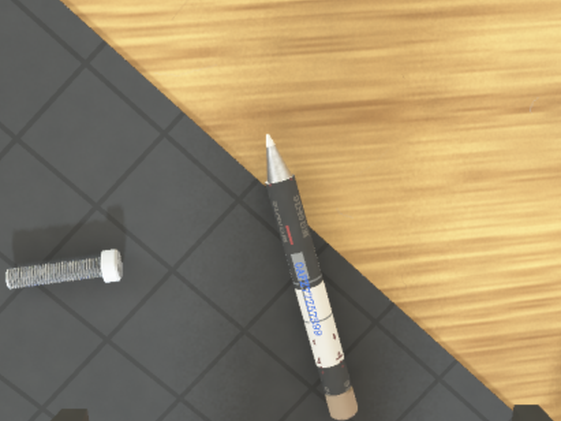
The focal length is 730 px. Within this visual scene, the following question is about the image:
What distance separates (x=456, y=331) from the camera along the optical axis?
235 millimetres

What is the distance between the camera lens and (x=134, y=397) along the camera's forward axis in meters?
0.232

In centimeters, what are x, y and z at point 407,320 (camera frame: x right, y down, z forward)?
(4.1, 3.5, 23.2)

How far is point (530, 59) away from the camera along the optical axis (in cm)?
21.8

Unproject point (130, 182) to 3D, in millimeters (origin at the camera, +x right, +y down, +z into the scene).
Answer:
(-44, -8, 218)

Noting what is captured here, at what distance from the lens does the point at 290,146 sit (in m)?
0.219

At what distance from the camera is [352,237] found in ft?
0.743

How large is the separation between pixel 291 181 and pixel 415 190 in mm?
41

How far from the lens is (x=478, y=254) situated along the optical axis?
0.230 metres

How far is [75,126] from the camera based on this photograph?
213 mm

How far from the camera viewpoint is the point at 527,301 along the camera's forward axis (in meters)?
0.235
